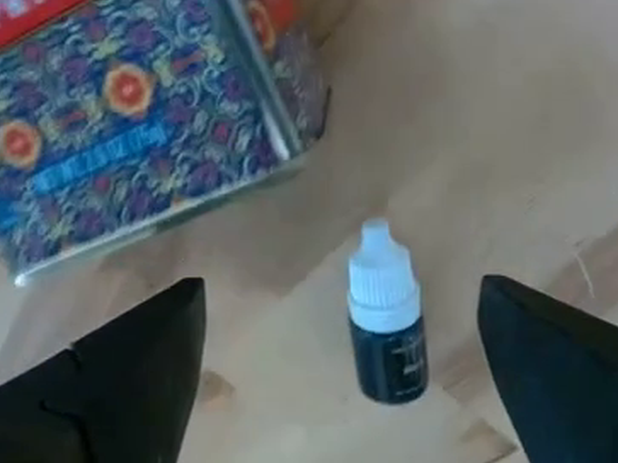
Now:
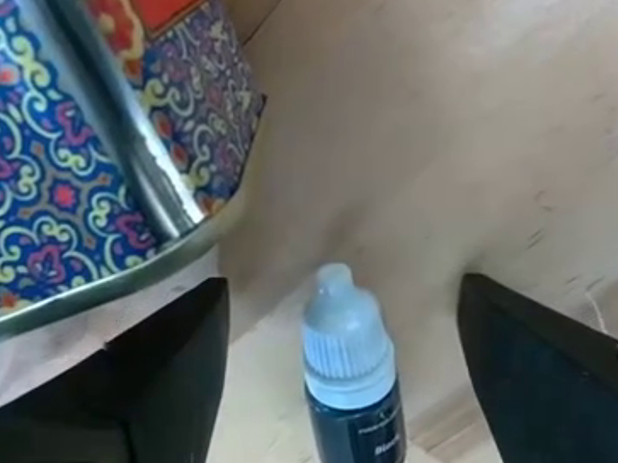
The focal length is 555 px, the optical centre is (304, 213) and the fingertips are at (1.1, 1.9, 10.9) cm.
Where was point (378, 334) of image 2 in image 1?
[408, 276]
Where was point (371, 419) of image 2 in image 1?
[401, 342]
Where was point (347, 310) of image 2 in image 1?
[385, 249]
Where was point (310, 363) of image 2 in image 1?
[354, 295]
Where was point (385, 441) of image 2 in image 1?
[411, 363]
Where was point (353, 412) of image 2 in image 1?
[386, 336]
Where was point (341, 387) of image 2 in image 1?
[377, 314]
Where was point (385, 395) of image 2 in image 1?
[412, 324]
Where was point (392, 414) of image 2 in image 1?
[417, 341]
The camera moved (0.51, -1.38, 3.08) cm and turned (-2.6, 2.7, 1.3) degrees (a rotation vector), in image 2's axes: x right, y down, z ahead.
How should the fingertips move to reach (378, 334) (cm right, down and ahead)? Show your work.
In image 1: (408, 276)
Lens distortion: small
Corrected for the turn = (408, 276) rotated by (2.6, -2.7, -1.3) degrees = (382, 248)
Parallax in y = 248 - 334 = -86 px
Pixels from centre = 248 - 213 = 35 px
Depth = (focal length * move down - pixels from centre * move ahead) / parallax = (555 * (-1.38) - 35 * 3.08) / (-86) = (-765.9 - 107.8) / (-86) = -873.7 / (-86) = 10.2 cm
Right of the camera = (x - centre x) * depth / focal length = (378 - 304) * 10.2 / 555 = 1.4 cm
Down from the camera = (y - centre y) * depth / focal length = (334 - 213) * 10.2 / 555 = 2.2 cm
Offset = (right, down, depth) - fingertips = (1.4, 2.2, 10.2) - (1.1, 1.9, 10.9) = (0.3, 0.3, -0.7) cm
Between the fingers? yes
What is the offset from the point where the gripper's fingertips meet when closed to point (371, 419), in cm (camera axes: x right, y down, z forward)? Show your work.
In image 1: (401, 342)
Lens distortion: small
Corrected for the turn = (401, 342) rotated by (2.6, -2.7, -1.3) degrees = (376, 313)
Parallax in y = 313 - 419 = -106 px
Pixels from centre = 313 - 213 = 100 px
Depth = (focal length * move down - pixels from centre * move ahead) / parallax = (555 * (-1.38) - 100 * 3.08) / (-106) = (-765.9 - 308) / (-106) = -1073.9 / (-106) = 10.1 cm
Right of the camera = (x - centre x) * depth / focal length = (371 - 304) * 10.1 / 555 = 1.2 cm
Down from the camera = (y - centre y) * depth / focal length = (419 - 213) * 10.1 / 555 = 3.7 cm
Offset = (right, down, depth) - fingertips = (1.2, 3.7, 10.1) - (1.1, 1.9, 10.9) = (0.1, 1.8, -0.8) cm
Between the fingers? maybe
